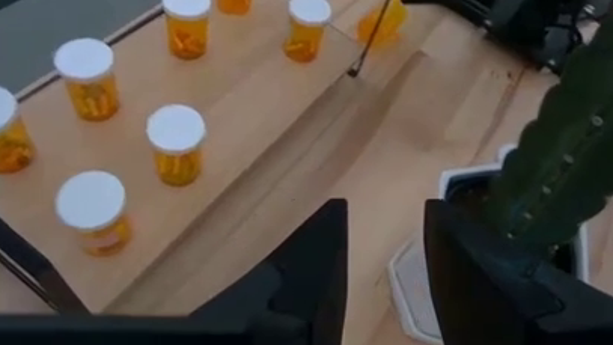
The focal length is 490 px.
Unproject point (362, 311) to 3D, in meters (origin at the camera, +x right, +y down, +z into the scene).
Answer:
(0.054, 0.130, 0.467)

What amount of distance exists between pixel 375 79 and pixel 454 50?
146 millimetres

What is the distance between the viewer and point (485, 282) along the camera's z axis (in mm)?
72

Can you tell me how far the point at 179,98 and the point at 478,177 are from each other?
29.7cm

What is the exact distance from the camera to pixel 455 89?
25.03 inches

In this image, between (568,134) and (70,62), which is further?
(70,62)

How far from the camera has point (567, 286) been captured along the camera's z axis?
6.5cm

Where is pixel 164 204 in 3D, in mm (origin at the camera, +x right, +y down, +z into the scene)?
(-122, 27, 439)

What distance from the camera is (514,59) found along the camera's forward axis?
69.2 centimetres

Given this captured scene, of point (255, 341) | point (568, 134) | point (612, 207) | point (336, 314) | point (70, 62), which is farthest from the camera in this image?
point (612, 207)

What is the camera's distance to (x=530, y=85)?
2.195 ft

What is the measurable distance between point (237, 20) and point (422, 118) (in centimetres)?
25.3

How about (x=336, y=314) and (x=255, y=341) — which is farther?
(x=336, y=314)

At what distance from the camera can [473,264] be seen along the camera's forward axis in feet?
0.25

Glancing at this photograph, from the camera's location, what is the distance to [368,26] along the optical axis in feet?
2.13

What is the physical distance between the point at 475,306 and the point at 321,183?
1.478 feet

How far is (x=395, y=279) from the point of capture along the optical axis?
1.531 feet

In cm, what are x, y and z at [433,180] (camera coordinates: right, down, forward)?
(14.7, 0.8, 55.6)

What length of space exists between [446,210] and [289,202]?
1.363 feet

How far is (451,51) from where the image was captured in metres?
0.67

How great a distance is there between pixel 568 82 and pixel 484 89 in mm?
399

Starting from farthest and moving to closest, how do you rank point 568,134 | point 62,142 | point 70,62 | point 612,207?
1. point 612,207
2. point 62,142
3. point 70,62
4. point 568,134

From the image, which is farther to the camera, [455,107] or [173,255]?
[455,107]
